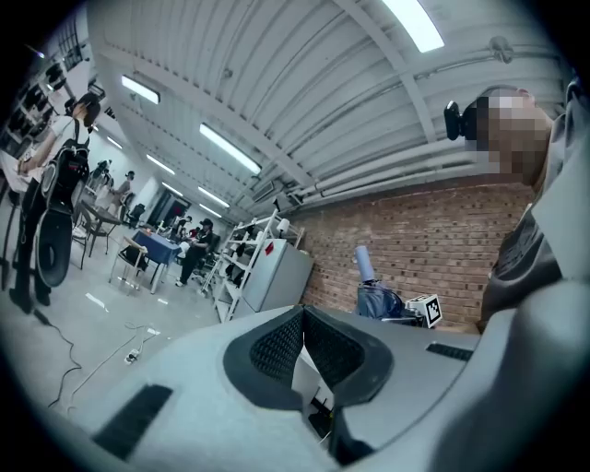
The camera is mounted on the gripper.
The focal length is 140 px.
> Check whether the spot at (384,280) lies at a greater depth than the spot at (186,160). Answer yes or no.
no
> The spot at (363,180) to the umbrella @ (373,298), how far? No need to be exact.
around 1.7 m
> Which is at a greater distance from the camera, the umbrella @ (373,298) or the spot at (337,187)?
the spot at (337,187)
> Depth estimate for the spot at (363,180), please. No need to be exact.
around 1.6 m
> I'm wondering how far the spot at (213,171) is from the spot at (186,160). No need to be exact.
around 1.0 m
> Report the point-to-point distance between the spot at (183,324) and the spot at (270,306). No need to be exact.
around 1.2 m
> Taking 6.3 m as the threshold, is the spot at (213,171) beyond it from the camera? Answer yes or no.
no
